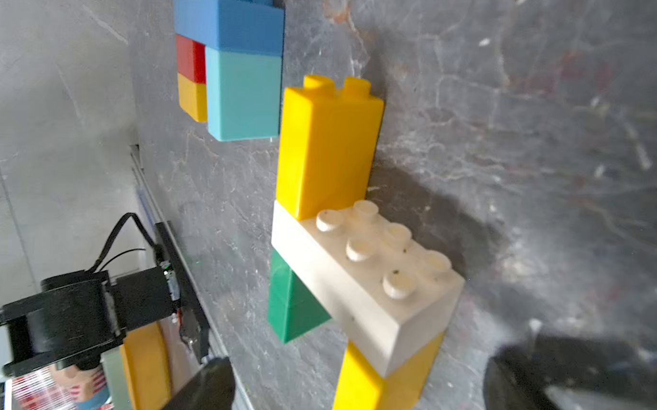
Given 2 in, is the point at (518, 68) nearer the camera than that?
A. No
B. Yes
A
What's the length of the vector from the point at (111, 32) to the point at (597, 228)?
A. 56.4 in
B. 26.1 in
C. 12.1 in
B
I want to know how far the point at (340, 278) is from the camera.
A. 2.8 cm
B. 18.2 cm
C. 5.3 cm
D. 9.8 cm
D
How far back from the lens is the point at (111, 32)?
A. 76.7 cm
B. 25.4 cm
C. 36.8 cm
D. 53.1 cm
D
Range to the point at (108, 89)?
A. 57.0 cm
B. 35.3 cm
A
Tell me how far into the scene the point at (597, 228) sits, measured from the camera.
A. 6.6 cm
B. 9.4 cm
A
